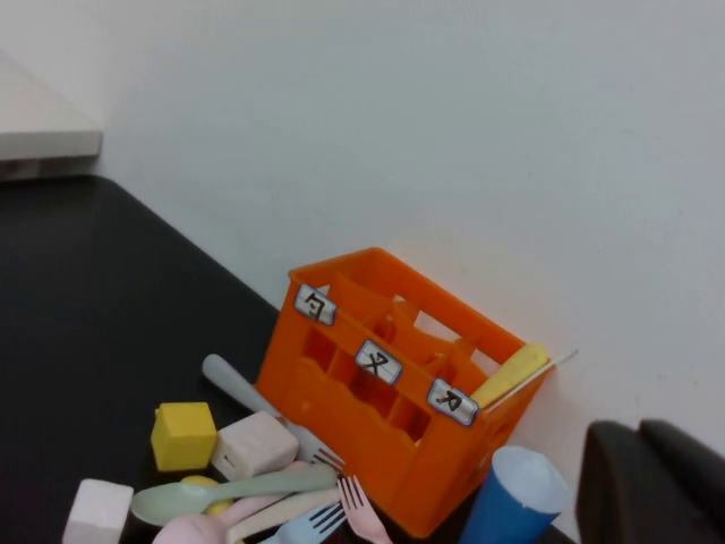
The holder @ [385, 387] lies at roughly 0.557 metres from the camera.
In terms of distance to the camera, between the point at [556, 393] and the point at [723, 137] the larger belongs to the point at [556, 393].
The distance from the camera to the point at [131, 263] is 0.697 metres.
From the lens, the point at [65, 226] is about 0.708 metres away.
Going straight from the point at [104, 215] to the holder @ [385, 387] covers 0.389 metres.
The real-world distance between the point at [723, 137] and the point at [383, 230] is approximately 0.290 metres.
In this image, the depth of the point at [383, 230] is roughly 0.653 metres.
